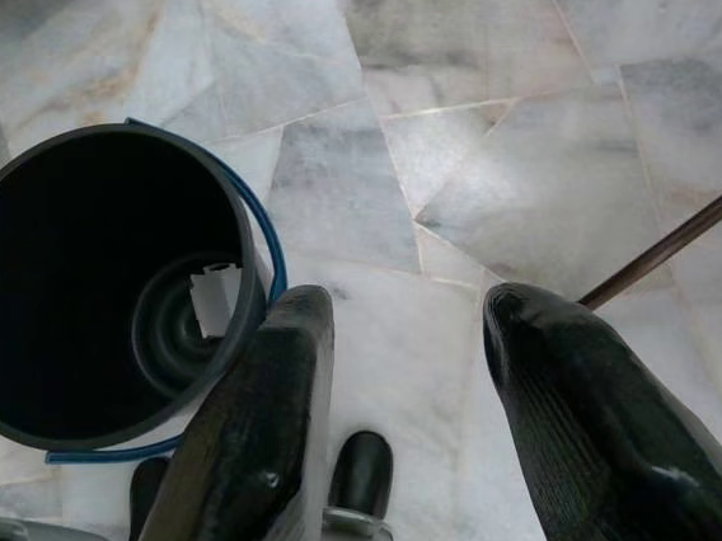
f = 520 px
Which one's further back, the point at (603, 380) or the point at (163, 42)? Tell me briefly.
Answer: The farther one is the point at (163, 42).
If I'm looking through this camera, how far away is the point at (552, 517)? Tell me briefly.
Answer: Approximately 7.3 centimeters.
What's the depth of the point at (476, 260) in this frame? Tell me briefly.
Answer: Looks like 72.7 centimeters.
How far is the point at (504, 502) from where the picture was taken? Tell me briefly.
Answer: 64.7 centimeters, roughly.
